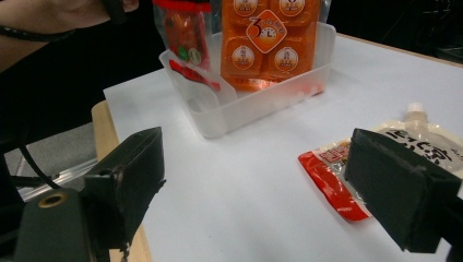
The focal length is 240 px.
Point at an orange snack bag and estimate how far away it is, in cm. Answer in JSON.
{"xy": [269, 26], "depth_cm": 35.5}
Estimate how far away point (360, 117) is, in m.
0.315
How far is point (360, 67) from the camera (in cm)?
41.2
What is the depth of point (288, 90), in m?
0.331
